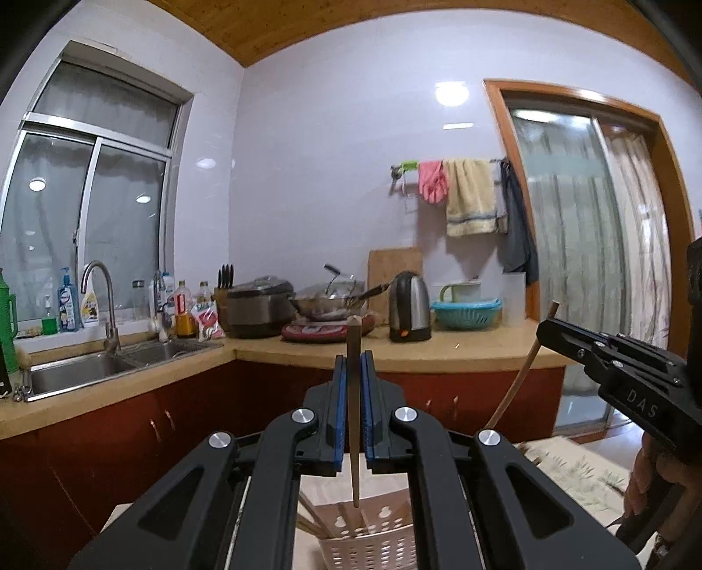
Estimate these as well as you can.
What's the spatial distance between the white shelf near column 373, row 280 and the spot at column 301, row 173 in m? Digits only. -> No white shelf visible
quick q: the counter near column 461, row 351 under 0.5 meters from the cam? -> No
